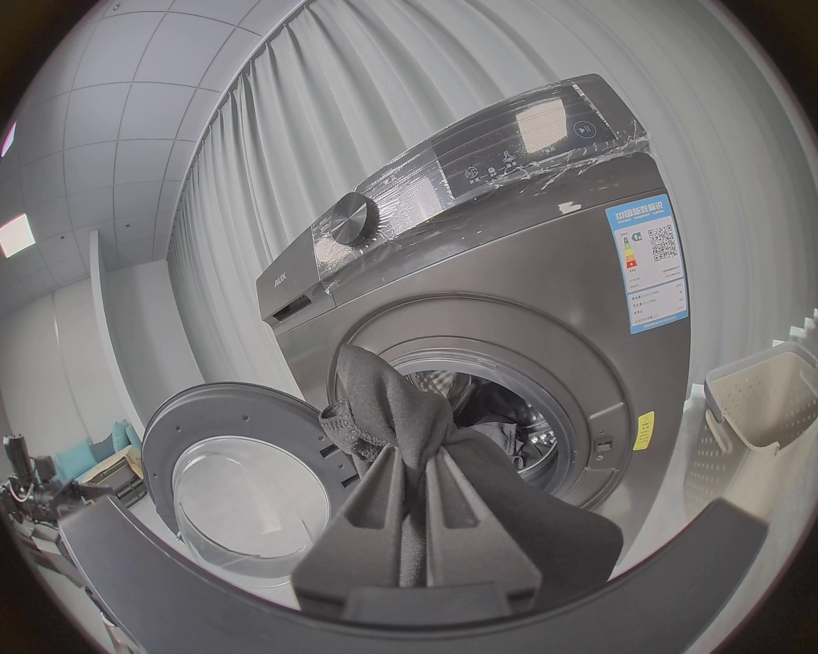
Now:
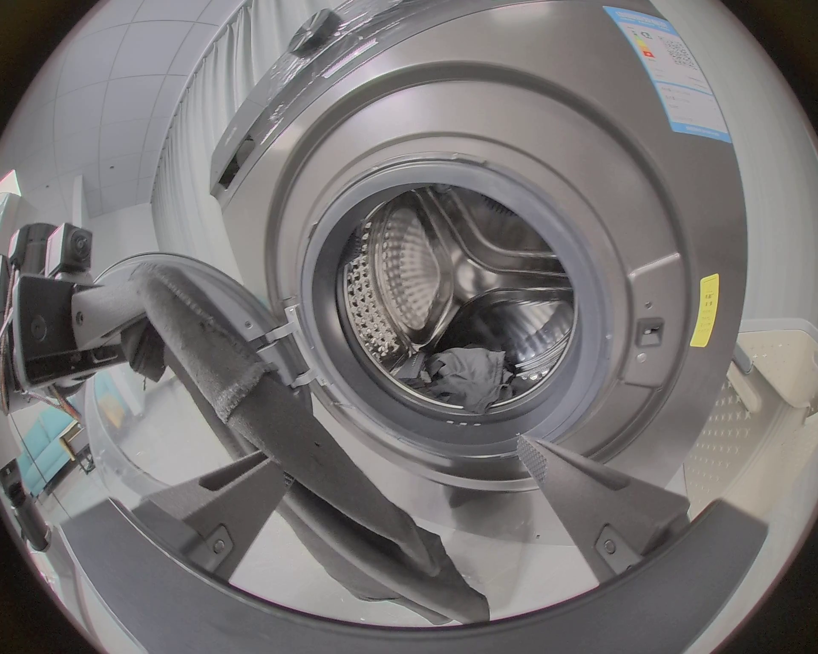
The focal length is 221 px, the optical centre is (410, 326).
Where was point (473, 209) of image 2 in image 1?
hidden
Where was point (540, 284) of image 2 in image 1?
hidden
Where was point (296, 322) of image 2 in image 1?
hidden
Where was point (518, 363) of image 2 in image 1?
[529, 424]
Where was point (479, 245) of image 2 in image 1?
hidden
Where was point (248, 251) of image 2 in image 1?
[305, 374]
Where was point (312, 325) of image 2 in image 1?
hidden
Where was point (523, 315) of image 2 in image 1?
hidden
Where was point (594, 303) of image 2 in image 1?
[565, 435]
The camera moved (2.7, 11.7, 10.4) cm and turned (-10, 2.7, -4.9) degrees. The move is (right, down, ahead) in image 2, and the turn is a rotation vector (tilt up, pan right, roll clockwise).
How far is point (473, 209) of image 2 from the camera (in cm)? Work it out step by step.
In image 1: hidden, so can't triangulate
Estimated depth: about 39.4 cm
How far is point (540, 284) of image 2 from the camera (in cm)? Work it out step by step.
In image 1: hidden, so can't triangulate
Estimated depth: about 39.6 cm
